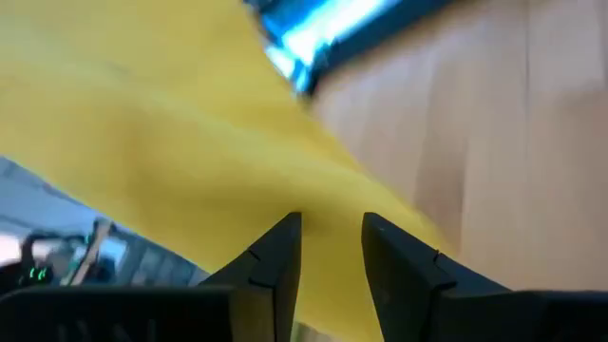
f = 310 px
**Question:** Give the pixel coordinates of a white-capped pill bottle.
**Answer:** No white-capped pill bottle in view, so I can't say.

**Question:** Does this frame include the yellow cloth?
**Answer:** yes

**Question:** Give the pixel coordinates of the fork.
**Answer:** There isn't a fork in this view.

